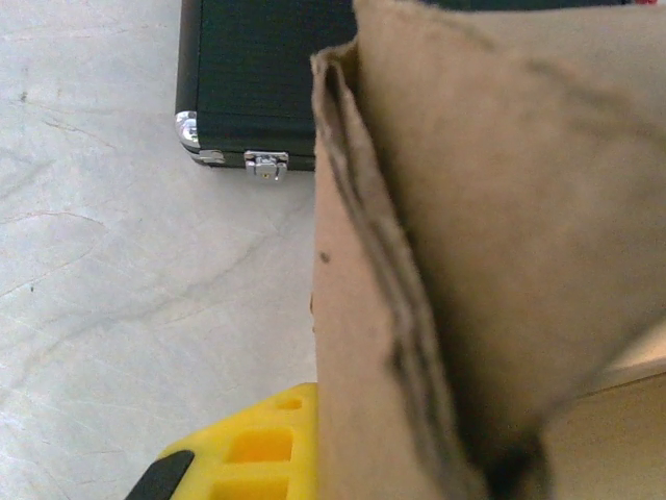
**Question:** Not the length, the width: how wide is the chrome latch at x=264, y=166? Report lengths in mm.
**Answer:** Approx. 26 mm

